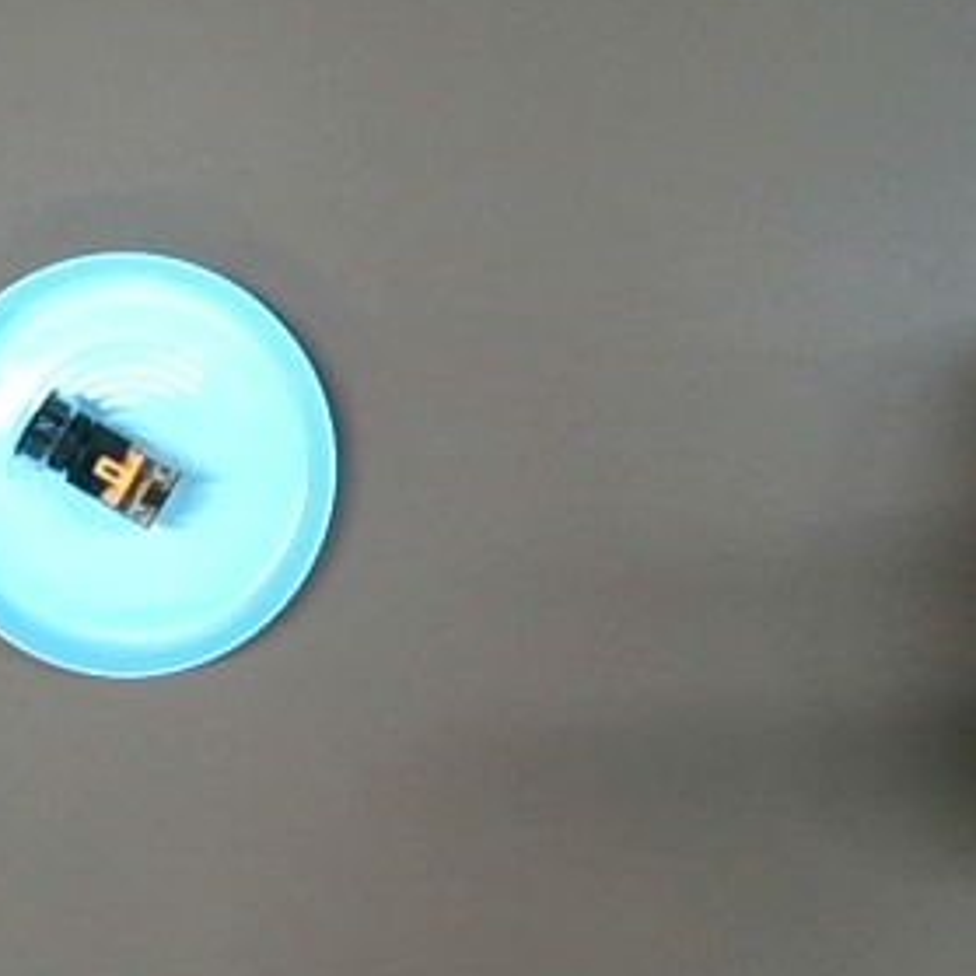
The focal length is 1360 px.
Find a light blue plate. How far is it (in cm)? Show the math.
Pixel: (155, 344)
Edges: (124, 253), (124, 676)
Apparent size = 676 - 253 = 423 px
Real size ≈ 18.6 cm
Distance = focal length * real size / apparent size = 1360 * 18.6 / 423 = 59.8 cm
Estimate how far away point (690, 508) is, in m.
0.609
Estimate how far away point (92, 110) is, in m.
0.600
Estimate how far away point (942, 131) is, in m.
0.595
